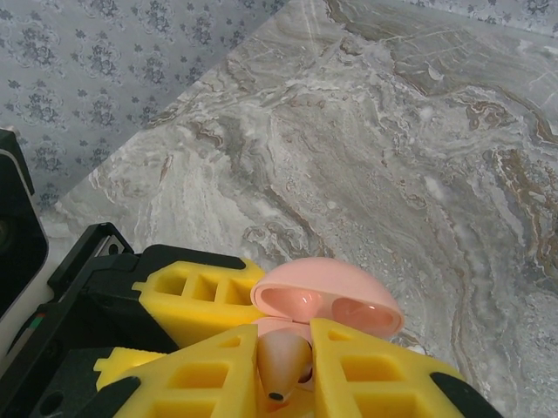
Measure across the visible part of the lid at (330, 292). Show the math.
Physical span ≈ 4.1 cm
Edges: (260, 280), (396, 305)
Span in pixels = sqrt((396 - 260)^2 + (305 - 280)^2) = 138 px
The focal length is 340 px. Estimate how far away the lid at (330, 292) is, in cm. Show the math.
Distance from the camera = focal length * physical span / span in pixels = 340 * 4.1 / 138 = 10.1 cm
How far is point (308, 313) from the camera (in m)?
0.100
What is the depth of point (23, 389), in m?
0.097
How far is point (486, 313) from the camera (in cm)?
30.5
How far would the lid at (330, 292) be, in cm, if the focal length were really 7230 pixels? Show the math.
Distance from the camera = focal length * physical span / span in pixels = 7230 * 4.1 / 138 = 214.8 cm
